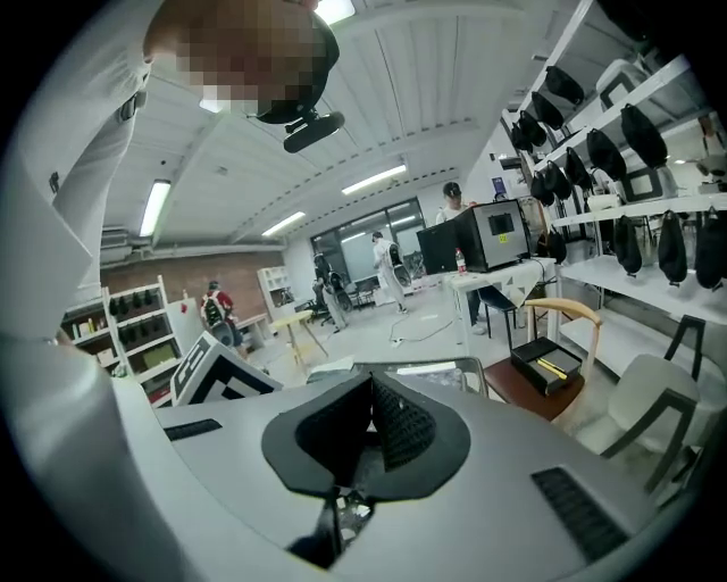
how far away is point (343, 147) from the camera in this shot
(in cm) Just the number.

213.2

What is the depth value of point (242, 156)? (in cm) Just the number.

160.1

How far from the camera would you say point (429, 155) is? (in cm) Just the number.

280.4

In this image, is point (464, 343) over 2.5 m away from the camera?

nope

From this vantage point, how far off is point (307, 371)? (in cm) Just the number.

204.7

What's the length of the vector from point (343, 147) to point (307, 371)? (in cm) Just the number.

323.1

